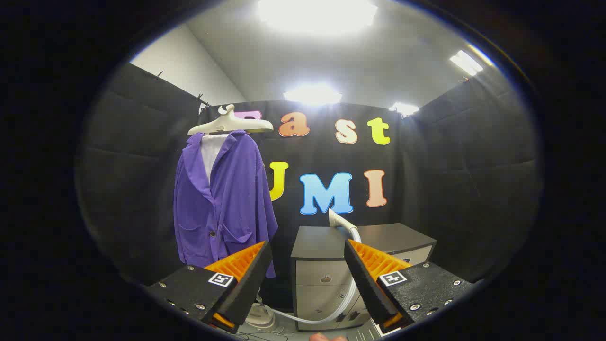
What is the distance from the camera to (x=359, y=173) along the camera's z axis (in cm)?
105.9

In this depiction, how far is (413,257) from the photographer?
36.0cm

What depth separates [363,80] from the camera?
2.204 m

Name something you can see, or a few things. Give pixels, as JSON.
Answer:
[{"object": "pale hanger", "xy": [230, 124]}]

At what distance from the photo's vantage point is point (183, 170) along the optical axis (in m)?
0.438

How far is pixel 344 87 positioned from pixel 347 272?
3.244m

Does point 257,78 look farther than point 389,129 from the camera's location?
Yes

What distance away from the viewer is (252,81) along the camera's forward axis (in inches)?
90.67

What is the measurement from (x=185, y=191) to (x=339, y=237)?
618 mm

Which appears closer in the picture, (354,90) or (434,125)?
(434,125)

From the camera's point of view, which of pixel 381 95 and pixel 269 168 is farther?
pixel 381 95

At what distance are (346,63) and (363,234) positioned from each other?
2703mm

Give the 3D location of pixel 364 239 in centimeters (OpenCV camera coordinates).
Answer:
(21.2, 27.1, 51.3)

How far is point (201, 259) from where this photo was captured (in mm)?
385

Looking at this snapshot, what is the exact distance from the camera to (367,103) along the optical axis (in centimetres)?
303.4

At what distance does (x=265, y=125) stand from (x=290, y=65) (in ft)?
7.773

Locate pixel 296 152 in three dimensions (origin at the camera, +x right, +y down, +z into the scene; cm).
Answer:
(-7.8, -19.3, 105.9)

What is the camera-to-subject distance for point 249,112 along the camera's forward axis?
1.050 metres
